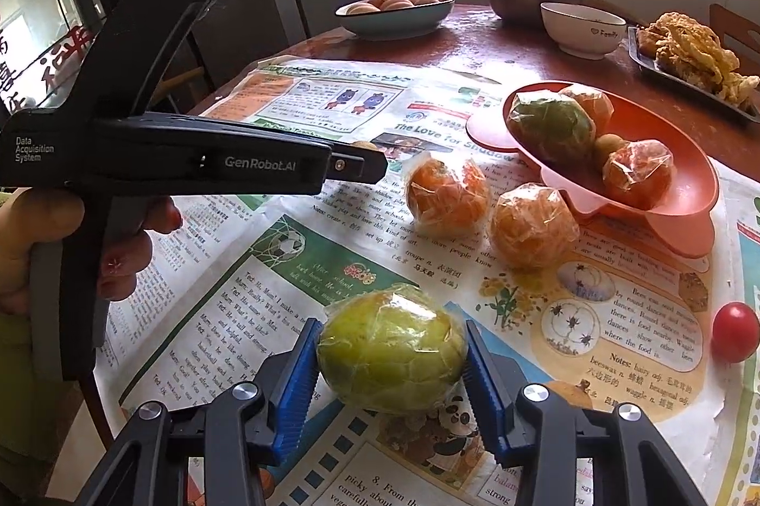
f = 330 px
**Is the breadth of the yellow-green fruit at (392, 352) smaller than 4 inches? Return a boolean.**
true

